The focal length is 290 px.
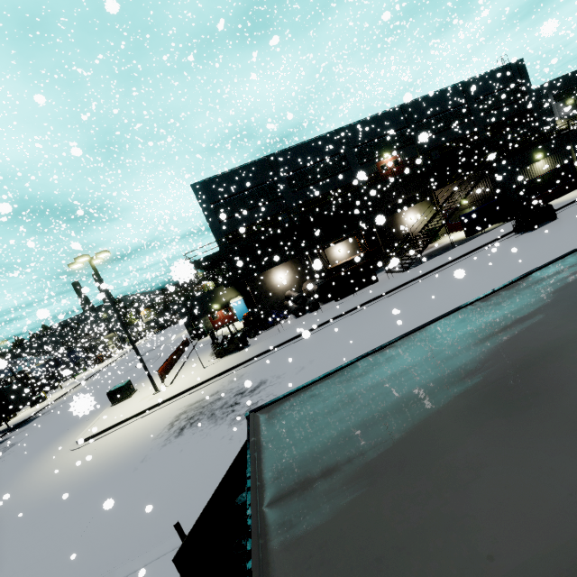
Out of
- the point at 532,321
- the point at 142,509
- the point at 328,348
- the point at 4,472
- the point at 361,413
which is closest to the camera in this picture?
the point at 361,413

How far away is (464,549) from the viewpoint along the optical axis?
3.93 feet

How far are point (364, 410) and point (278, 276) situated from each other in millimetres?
27612

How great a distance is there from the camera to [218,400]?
14.4m

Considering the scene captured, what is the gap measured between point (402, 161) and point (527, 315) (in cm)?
3398

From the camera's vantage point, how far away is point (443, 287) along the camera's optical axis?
54.1ft

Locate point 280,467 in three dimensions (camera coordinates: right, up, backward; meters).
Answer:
(-0.06, -1.33, -2.14)

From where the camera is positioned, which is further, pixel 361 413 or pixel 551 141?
pixel 551 141

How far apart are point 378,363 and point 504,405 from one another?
1268mm

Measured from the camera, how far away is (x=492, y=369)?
2.18m

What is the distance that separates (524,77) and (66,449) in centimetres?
5591

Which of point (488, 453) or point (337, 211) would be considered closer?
point (488, 453)

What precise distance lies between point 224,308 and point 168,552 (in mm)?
31234

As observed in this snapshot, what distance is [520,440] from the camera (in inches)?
61.0

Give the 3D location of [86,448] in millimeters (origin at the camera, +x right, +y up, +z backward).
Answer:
(-11126, -8797, -15859)

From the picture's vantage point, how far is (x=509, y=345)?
93.2 inches

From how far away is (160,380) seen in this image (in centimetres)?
2256

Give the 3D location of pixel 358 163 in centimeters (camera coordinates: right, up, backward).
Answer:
(743, 1328, -3067)

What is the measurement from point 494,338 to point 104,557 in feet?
34.3

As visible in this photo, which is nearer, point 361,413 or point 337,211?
point 361,413

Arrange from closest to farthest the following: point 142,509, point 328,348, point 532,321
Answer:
1. point 532,321
2. point 142,509
3. point 328,348

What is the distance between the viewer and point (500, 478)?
1408 millimetres

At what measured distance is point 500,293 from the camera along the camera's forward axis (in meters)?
3.38
